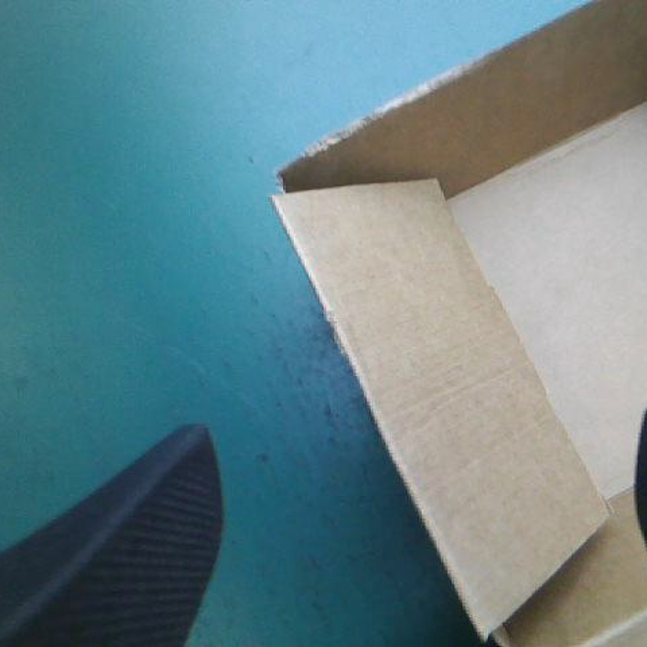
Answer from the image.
Q: The box at (543, 250) right of the gripper?
A: Yes.
Q: How far should the end effector advance along its axis to be level with the box at (543, 250)?
A: Around 245mm.
